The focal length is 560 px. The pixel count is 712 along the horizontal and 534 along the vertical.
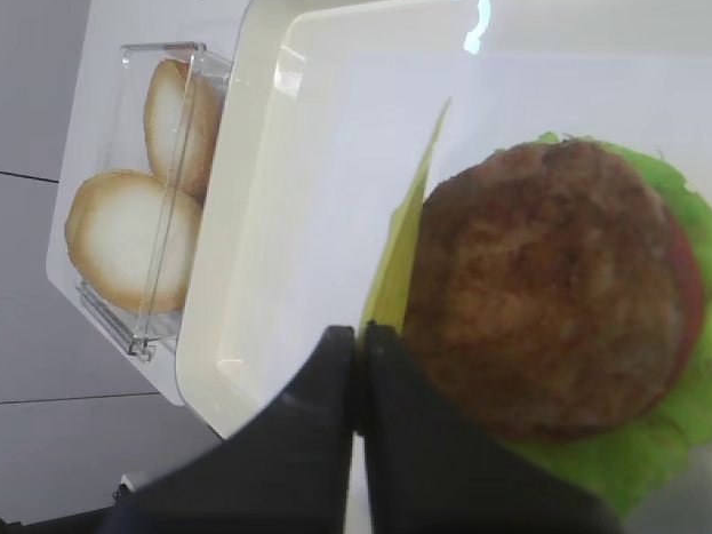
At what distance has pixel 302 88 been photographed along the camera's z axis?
325 millimetres

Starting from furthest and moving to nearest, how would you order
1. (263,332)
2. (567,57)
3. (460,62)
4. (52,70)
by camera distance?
(52,70), (263,332), (460,62), (567,57)

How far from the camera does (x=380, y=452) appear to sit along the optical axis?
0.080m

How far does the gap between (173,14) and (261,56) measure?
18.8 centimetres

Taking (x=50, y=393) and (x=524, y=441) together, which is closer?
(x=524, y=441)

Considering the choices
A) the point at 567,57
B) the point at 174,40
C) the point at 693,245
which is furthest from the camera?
the point at 174,40

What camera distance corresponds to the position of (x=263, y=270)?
1.108 ft

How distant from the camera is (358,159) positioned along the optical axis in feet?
0.926

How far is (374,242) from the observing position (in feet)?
0.881

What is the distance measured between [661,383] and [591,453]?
35mm

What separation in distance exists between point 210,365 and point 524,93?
25.2cm

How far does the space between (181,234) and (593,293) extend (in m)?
0.270

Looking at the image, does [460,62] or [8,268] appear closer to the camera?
[460,62]

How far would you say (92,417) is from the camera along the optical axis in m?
1.132

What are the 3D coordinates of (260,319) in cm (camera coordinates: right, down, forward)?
(-5.7, 3.1, 33.6)

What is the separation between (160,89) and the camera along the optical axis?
388 mm

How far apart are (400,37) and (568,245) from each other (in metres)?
0.161

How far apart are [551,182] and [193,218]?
0.258 metres

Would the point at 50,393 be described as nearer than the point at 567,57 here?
No

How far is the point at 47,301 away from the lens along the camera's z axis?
1.024 meters

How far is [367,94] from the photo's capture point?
0.923 feet

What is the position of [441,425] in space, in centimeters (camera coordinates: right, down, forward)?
(1.2, 2.2, 7.7)

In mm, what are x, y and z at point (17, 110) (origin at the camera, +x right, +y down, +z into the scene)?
(-556, -258, 925)
